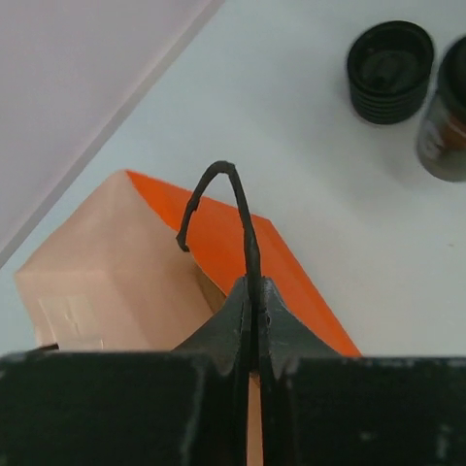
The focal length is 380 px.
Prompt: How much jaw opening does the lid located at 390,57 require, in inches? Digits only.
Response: 3.2

